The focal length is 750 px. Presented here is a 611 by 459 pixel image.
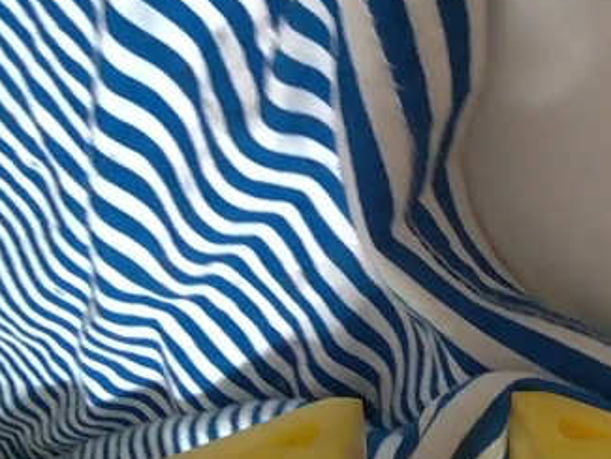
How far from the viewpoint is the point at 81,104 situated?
0.545ft

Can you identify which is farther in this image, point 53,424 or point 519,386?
point 53,424

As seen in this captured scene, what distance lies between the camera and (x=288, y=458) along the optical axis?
0.253 feet

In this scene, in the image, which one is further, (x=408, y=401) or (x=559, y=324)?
(x=408, y=401)

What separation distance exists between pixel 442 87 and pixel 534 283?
3.7cm

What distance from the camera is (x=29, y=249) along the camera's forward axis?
0.703ft

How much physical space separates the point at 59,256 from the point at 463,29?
0.138m

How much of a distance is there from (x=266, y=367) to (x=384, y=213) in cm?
6.6

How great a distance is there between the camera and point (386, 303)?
14.0 centimetres

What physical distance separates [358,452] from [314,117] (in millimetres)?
59

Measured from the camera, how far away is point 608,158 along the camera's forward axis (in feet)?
0.336

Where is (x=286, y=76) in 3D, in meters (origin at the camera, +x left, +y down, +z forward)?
(0.003, -0.026, 0.128)

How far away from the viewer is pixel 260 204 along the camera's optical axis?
147 millimetres

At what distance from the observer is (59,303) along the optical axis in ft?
0.714

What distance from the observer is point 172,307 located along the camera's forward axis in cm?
18.2

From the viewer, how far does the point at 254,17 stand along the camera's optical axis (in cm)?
12.6

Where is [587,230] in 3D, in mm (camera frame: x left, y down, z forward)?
(-43, 0, 110)

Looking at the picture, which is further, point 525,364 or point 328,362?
point 328,362

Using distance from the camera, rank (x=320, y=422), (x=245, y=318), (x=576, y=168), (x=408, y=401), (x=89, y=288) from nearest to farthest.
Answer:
(x=320, y=422), (x=576, y=168), (x=408, y=401), (x=245, y=318), (x=89, y=288)

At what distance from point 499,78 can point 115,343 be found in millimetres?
137

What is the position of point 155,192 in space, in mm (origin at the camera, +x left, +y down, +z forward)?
(31, -8, 165)

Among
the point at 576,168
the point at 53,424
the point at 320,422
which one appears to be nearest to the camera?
the point at 320,422

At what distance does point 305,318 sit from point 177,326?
0.136 ft
